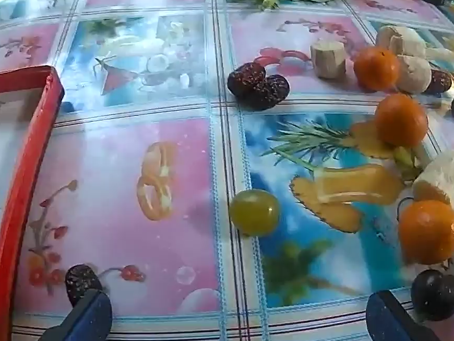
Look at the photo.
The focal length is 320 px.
Jaw opening for the green grape at x=255, y=209? Close to 0.9 inches.
At what distance from the camera does the green grape at x=255, y=209 appear? Approximately 5.8 inches.
